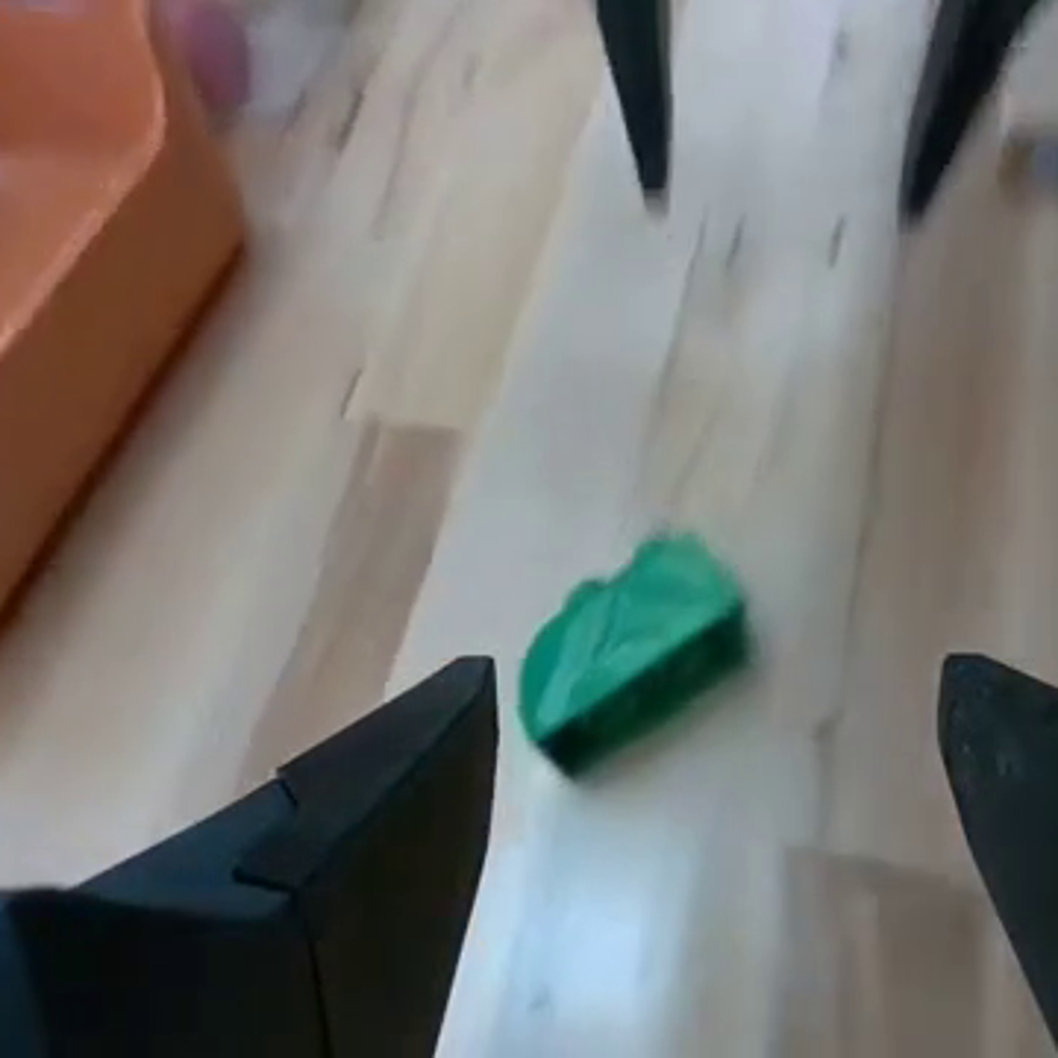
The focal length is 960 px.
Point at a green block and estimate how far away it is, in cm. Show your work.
Position in the image: (642, 642)
Endpoints: (520, 719), (732, 580)
Size in pixels = sqrt((732 - 520)^2 + (719 - 580)^2) = 254 px
Actual size: about 4.7 cm
Depth = focal length * actual size / size in pixels = 960 * 4.7 / 254 = 17.8 cm
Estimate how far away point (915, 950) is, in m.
0.175
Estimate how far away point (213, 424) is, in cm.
25.7
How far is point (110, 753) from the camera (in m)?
0.217
